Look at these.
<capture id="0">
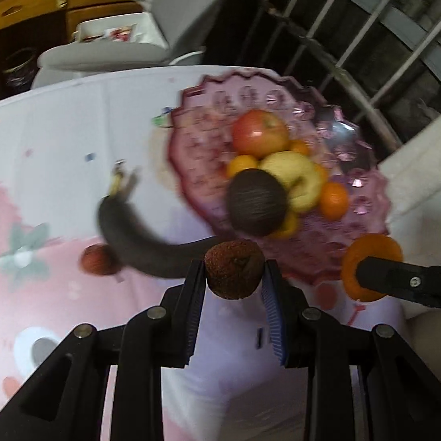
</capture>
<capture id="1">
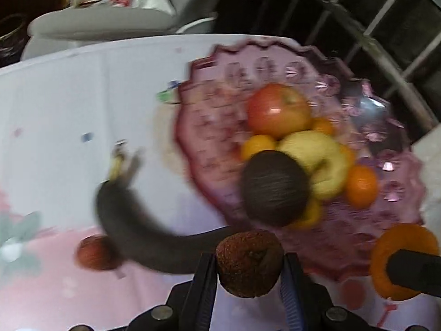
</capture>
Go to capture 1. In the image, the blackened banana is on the left.
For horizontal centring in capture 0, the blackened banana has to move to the right.
